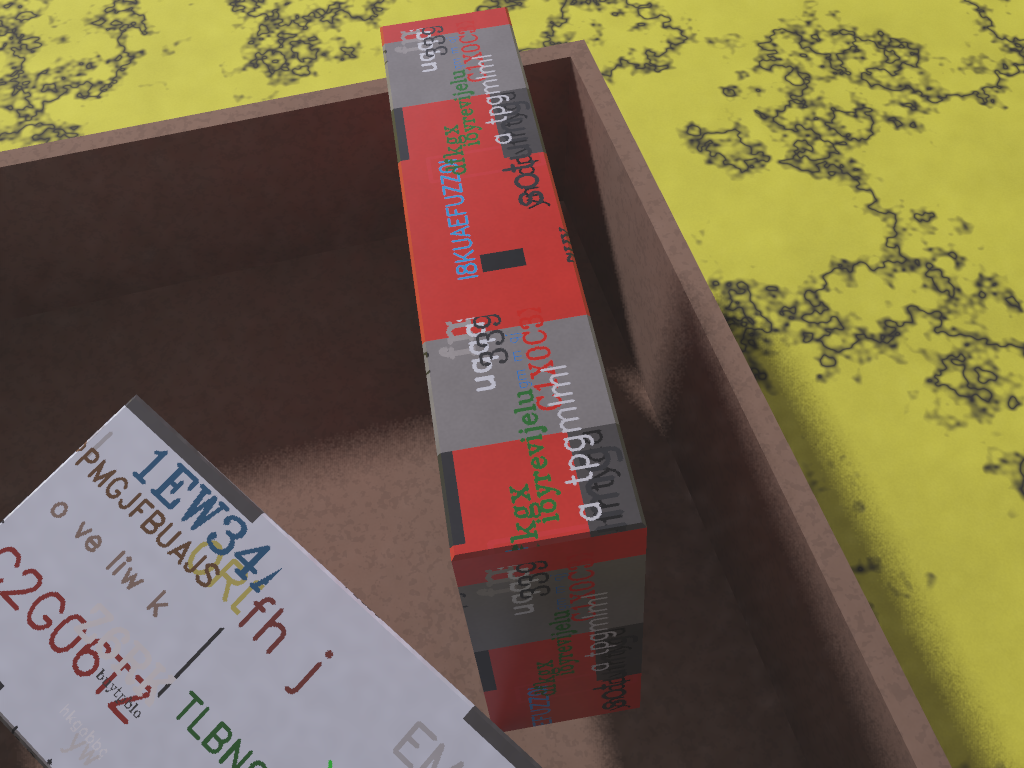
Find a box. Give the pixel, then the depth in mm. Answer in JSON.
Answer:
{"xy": [514, 384], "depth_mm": 227}

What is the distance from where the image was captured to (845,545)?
357mm

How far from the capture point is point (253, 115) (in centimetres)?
36.6

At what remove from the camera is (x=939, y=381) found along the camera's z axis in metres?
0.394

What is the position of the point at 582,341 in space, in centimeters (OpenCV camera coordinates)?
(1.5, -0.9, 23.3)

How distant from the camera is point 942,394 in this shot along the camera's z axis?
1.282ft

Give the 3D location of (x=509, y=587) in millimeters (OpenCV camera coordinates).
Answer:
(0, 40, 214)

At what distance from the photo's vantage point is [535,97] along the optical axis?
39.3cm

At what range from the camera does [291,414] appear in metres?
0.384

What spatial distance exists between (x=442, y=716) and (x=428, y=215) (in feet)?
0.381

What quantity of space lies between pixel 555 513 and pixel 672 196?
26.7 cm

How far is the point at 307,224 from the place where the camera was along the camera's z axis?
41.2cm

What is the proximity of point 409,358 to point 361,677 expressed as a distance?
19.4 cm

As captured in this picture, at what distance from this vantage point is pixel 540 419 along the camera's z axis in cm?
22.1

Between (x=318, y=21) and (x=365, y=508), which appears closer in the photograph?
(x=365, y=508)

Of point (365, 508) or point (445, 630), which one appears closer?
point (445, 630)

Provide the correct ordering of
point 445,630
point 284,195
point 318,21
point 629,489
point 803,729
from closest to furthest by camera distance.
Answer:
point 629,489 → point 803,729 → point 445,630 → point 284,195 → point 318,21

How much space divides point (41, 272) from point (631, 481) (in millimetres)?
274
